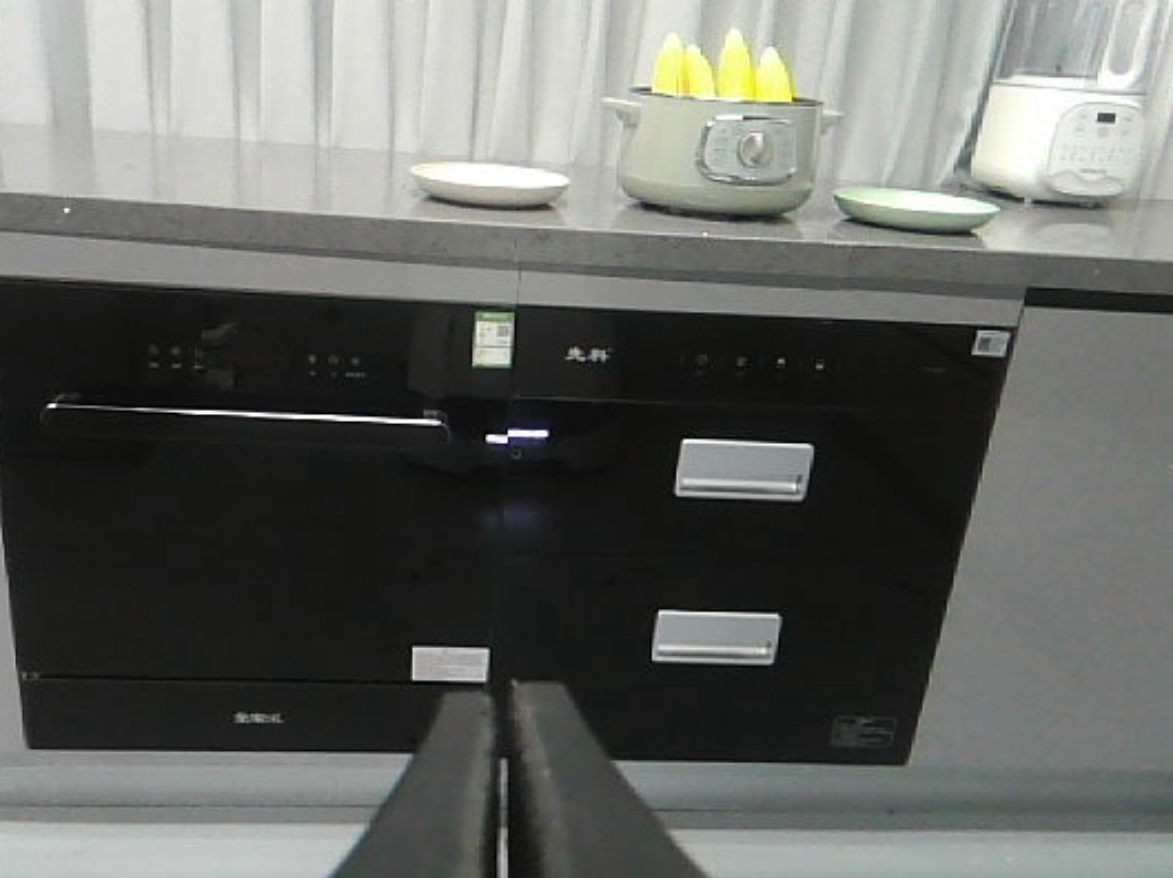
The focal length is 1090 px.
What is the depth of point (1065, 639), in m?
1.46
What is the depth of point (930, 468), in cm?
134.9
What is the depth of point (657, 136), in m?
1.30
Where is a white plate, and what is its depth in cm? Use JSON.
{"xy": [513, 189], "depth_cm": 126.1}
